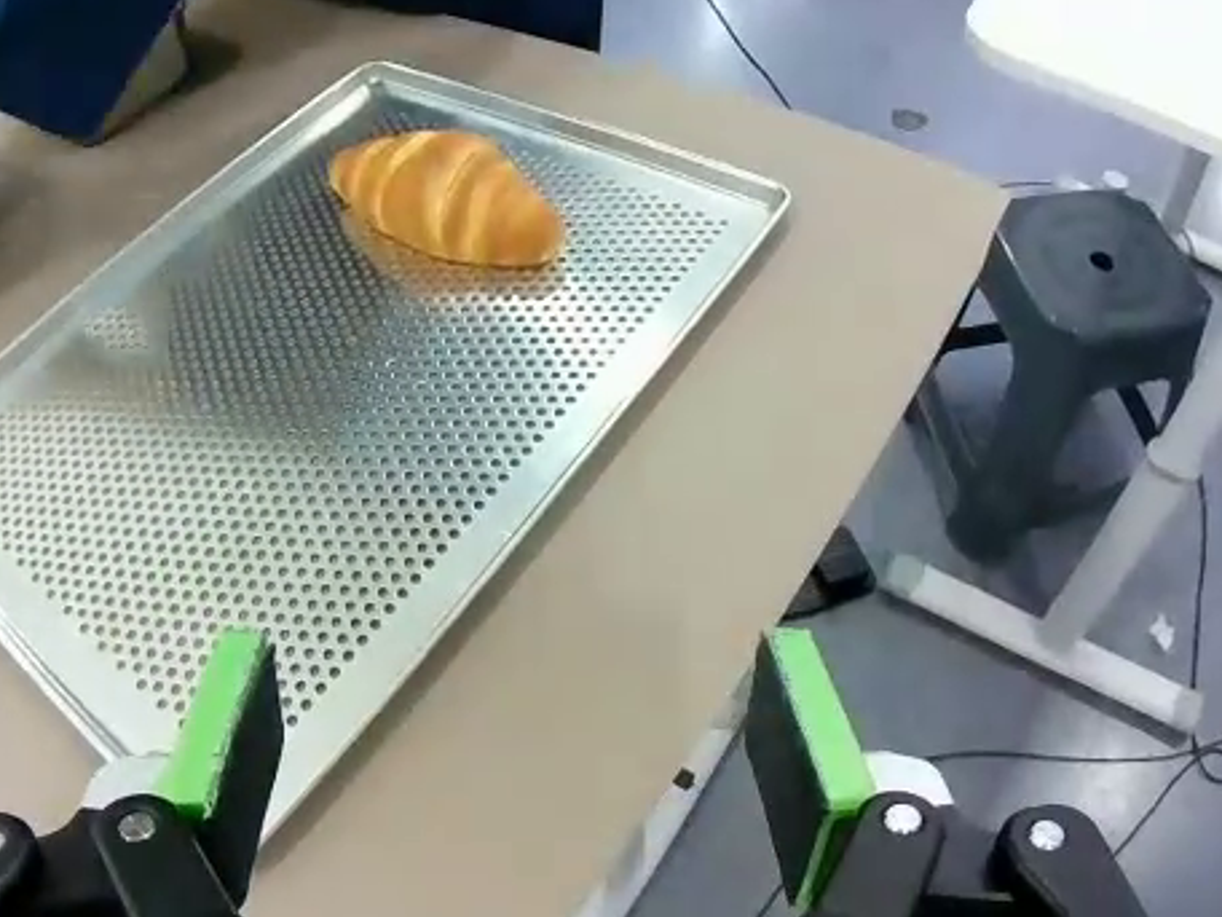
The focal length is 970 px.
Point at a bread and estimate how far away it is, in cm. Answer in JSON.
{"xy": [443, 194], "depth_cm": 46.7}
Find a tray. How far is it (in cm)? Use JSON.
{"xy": [288, 424], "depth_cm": 43.6}
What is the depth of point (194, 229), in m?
0.544
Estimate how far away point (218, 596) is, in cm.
38.2
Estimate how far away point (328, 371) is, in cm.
45.5
